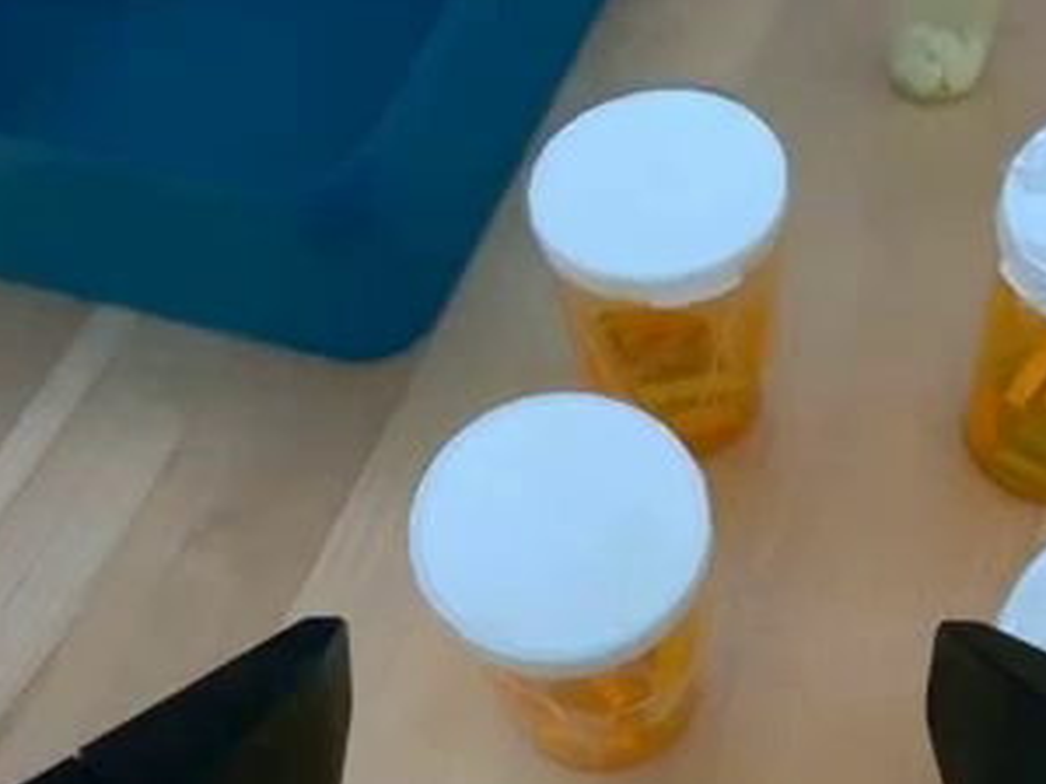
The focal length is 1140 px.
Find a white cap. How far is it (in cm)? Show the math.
Location: (655, 180)
Edge pixels: (529, 197), (785, 197)
Apparent span = 785 - 529 = 256 px
Real span: about 4.4 cm
Distance from the camera = focal length * real span / apparent span = 1140 * 4.4 / 256 = 19.6 cm
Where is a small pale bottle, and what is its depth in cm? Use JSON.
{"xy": [946, 75], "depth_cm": 28.8}
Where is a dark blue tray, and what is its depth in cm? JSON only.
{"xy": [152, 82], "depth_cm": 34.3}
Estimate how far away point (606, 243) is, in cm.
19.5
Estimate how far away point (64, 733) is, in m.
0.238
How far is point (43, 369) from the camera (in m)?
0.292
